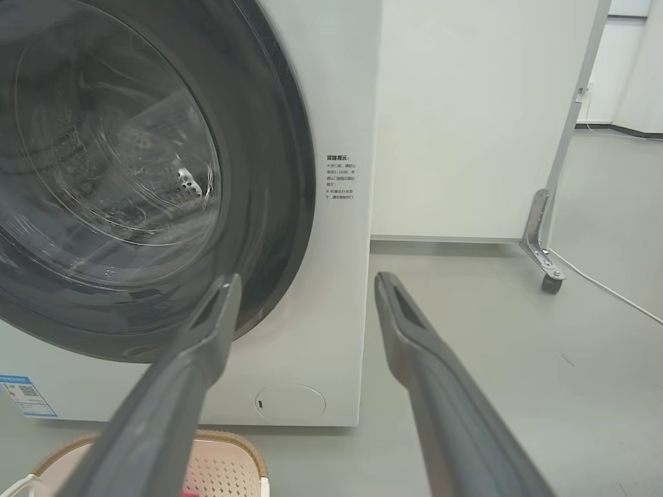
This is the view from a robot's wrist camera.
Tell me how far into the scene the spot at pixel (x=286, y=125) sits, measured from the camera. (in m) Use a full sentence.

The camera is separated from the spot at pixel (x=286, y=125) by 0.318 metres.

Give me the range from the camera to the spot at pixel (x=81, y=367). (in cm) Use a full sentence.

The z-distance from the camera to the spot at pixel (x=81, y=367) is 48.9 centimetres.

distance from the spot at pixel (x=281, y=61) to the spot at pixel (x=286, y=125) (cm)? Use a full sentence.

A string stretched from the spot at pixel (x=281, y=61) to the spot at pixel (x=286, y=125) would measure 5.0 centimetres.

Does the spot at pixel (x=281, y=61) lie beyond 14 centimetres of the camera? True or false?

True

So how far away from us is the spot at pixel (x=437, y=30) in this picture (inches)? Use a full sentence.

In camera coordinates, the spot at pixel (x=437, y=30) has a depth of 32.4 inches.

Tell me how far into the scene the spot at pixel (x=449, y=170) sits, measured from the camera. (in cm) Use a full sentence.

The estimated depth of the spot at pixel (x=449, y=170) from the camera is 96.5 centimetres.

